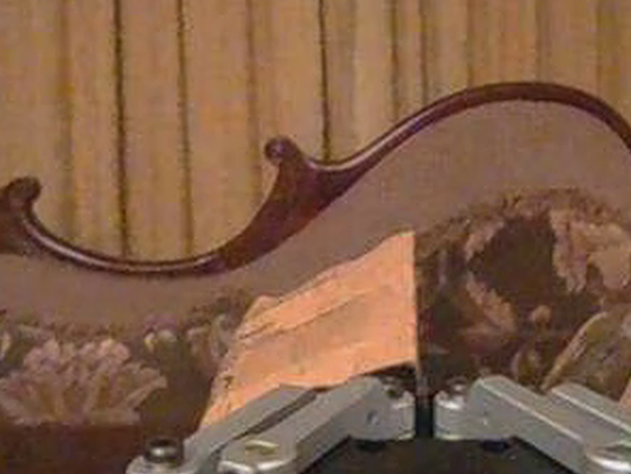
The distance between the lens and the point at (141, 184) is 2.31m.
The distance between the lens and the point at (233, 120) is 2.27m.
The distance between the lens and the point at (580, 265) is 1.45m.
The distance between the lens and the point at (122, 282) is 1.77m.
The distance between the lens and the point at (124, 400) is 1.53m.
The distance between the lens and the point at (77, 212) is 2.33m.
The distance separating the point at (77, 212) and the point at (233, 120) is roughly 0.50m.
